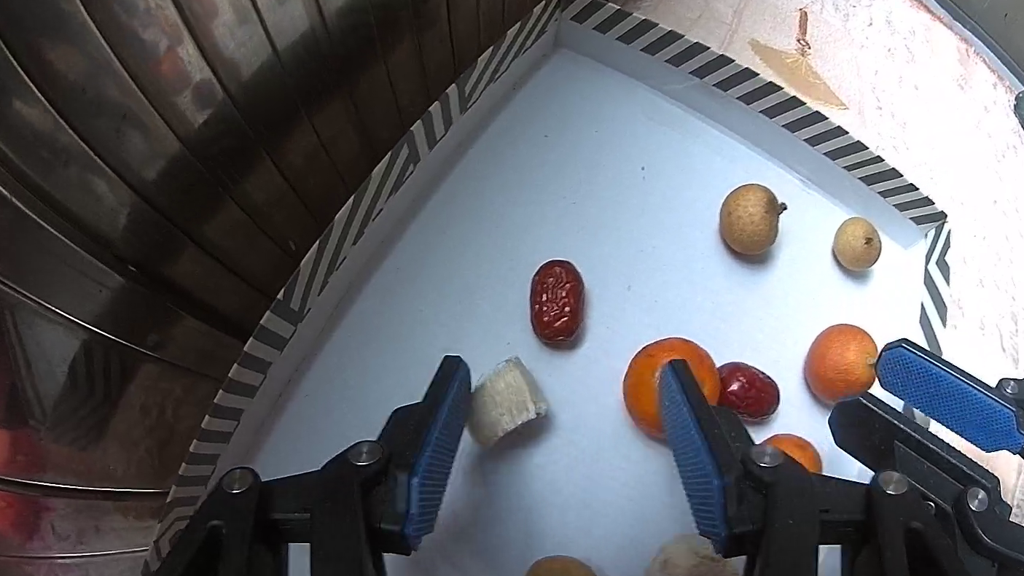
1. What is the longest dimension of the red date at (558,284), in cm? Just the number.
2.9
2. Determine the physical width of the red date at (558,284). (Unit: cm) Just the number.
1.8
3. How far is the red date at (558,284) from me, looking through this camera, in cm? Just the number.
15.0
